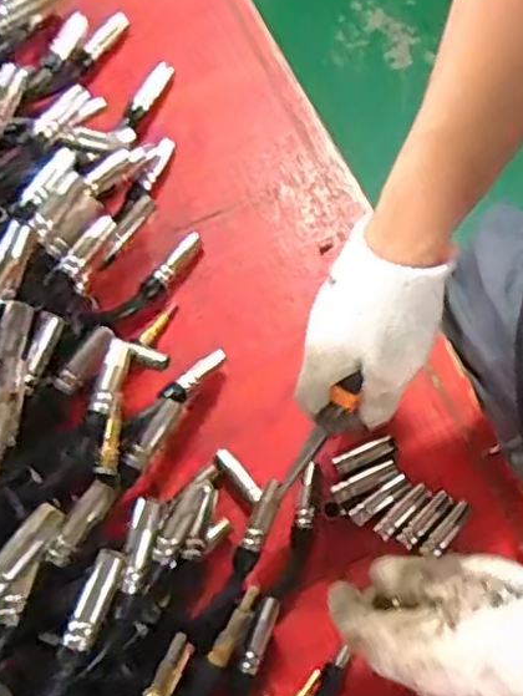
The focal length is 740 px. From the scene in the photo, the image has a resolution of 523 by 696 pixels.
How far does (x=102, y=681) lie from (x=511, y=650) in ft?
0.84

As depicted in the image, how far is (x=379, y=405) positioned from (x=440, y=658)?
6.59 inches

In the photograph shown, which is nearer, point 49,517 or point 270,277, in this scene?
point 49,517

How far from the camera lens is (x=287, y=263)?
0.67 metres

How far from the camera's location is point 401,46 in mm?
1670

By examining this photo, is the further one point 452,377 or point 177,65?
point 177,65

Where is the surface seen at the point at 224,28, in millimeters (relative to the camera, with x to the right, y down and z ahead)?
(-28, -298, 767)

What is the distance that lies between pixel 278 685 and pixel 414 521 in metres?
0.16

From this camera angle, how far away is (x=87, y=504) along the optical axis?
439 millimetres

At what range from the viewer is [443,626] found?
14.90 inches

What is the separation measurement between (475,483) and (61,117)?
0.41 meters

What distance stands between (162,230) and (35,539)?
0.35 m

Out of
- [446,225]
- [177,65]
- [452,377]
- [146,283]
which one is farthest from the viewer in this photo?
[177,65]

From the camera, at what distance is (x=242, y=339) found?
2.081 ft

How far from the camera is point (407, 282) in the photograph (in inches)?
16.75

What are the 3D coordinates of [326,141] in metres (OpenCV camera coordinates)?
(0.063, -0.181, 0.693)

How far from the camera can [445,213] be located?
1.372 feet

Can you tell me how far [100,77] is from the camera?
2.387 ft

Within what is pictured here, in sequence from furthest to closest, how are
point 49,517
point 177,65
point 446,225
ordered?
point 177,65, point 446,225, point 49,517

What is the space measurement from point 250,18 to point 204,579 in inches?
20.88

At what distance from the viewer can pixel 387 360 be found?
1.456ft

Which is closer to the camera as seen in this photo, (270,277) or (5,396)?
(5,396)

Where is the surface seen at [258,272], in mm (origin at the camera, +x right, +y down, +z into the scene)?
(1, -63, 664)
